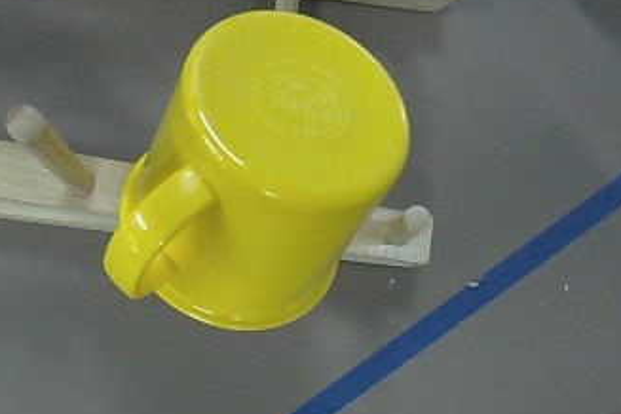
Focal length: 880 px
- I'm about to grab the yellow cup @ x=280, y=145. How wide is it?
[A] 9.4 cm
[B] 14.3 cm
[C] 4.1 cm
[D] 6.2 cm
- [D]
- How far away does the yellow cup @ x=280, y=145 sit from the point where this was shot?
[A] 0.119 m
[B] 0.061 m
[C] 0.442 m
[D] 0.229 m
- [D]
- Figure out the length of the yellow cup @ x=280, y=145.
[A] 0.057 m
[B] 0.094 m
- [B]
